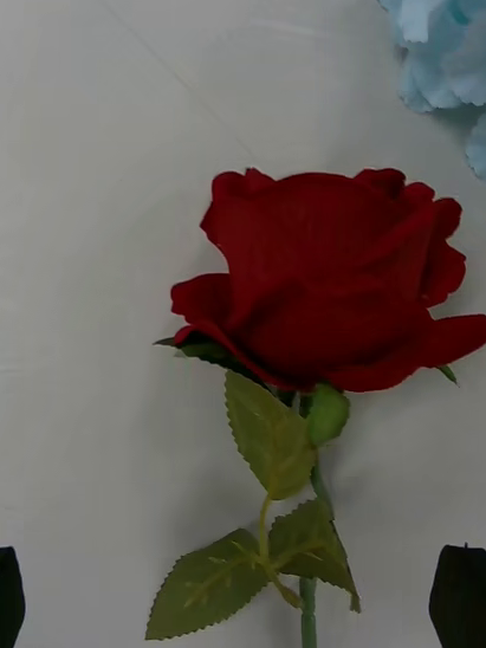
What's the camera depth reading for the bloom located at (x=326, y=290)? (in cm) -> roughly 11.4 centimeters
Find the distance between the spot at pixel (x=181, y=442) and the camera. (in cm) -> roughly 17.7 centimeters
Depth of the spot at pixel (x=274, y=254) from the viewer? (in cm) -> roughly 11.9 centimeters
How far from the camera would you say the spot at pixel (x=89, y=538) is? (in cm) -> roughly 17.1 centimeters
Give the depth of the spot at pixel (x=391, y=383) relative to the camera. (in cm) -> roughly 12.4 centimeters
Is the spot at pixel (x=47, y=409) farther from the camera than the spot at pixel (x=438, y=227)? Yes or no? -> yes
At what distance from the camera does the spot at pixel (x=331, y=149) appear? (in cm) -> roughly 19.1 centimeters
